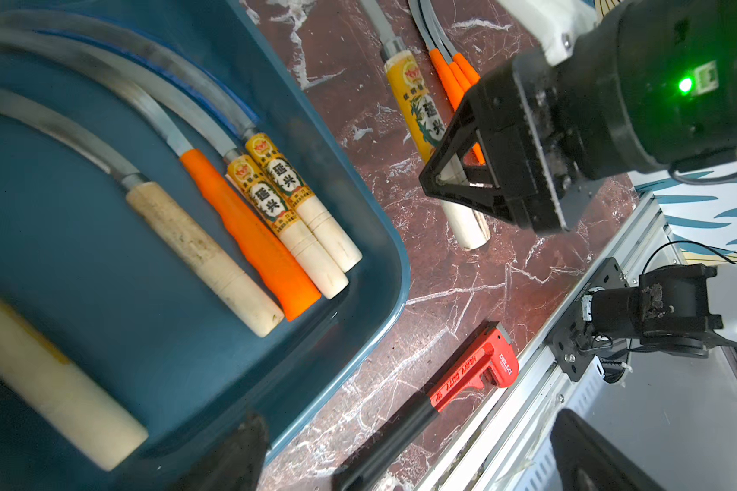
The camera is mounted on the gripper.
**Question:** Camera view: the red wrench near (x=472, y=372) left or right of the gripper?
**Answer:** Right

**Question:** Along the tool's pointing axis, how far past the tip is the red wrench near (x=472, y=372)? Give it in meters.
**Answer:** About 0.159 m

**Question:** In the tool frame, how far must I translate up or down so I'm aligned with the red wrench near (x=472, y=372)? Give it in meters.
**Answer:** 0.151 m down

